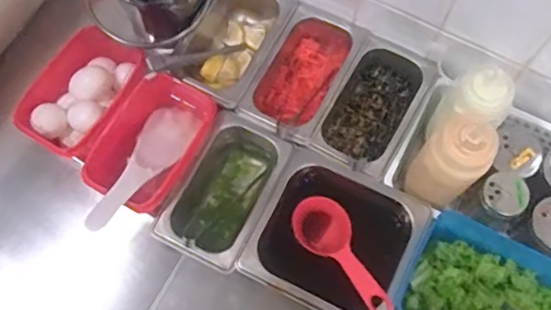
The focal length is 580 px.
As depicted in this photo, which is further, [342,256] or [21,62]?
[21,62]

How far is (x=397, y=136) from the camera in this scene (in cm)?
69.3

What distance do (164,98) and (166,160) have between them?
8.3 cm

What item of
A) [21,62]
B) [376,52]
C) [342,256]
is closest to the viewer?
[342,256]

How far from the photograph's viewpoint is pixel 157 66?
69.8 centimetres

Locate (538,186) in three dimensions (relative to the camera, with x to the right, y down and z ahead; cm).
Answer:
(30.1, 3.6, 66.1)

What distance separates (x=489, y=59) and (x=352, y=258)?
276mm

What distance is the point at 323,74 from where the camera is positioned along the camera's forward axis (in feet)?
2.57

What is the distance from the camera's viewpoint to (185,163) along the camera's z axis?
2.218 ft

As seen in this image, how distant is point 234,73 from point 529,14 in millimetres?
366

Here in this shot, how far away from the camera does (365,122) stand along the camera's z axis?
2.513 feet

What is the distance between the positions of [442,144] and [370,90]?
0.664ft

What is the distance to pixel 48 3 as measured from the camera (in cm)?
86.0

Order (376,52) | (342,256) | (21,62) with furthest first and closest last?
(21,62) > (376,52) > (342,256)

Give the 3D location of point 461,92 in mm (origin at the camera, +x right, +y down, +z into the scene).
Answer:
(198, -66, 615)

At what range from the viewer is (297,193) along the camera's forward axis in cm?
67.7

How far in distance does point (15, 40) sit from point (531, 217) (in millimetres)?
732

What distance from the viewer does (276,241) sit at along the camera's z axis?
2.185ft

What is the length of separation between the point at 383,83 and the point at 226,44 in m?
0.22

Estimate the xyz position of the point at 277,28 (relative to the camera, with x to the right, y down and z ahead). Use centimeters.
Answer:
(0.3, -16.4, 74.9)

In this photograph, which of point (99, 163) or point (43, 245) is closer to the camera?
point (99, 163)

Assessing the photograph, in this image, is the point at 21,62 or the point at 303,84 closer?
the point at 303,84

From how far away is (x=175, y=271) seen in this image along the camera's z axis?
694 millimetres
